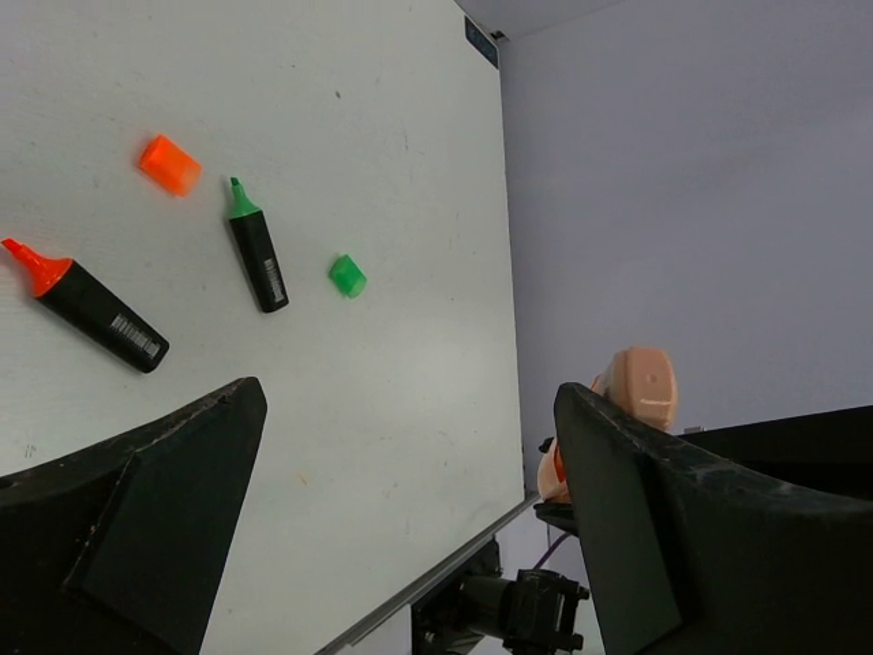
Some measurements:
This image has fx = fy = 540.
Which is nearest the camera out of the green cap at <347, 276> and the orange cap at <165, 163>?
orange cap
